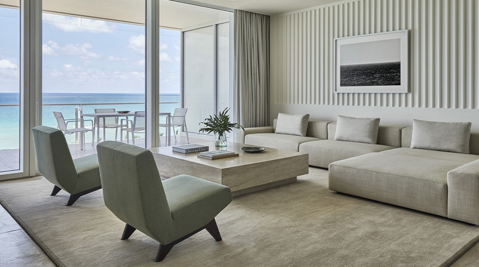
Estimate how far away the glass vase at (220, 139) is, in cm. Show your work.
Edge pixels: (223, 132), (223, 147)
Real size: about 18.4 cm
Apparent size = 147 - 132 = 15 px
Focal length: about 380 px
Depth = focal length * real size / apparent size = 380 * 18.4 / 15 = 466.1 cm
